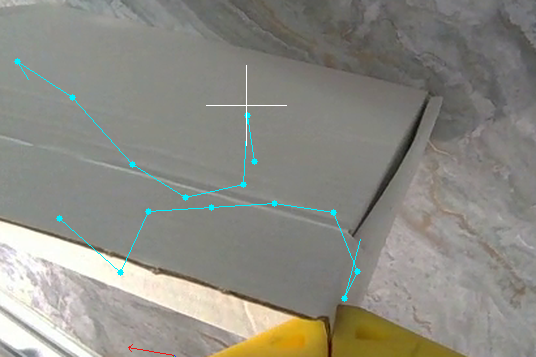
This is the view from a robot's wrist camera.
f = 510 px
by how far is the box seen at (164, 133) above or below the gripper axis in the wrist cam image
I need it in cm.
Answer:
Go 1.5 cm up.
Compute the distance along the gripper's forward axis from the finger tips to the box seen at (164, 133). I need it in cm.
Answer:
It's 5.8 cm.
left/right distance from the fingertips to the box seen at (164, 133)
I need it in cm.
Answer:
4.4 cm to the left, roughly.
